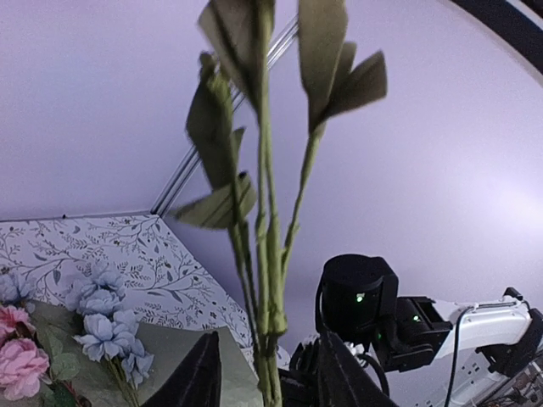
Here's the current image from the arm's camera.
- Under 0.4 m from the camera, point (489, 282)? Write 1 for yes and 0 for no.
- 0
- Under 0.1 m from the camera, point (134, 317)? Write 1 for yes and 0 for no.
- 0
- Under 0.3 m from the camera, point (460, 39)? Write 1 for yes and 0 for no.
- 0
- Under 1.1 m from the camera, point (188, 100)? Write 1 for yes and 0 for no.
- 1
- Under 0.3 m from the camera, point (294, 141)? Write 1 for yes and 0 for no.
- 0
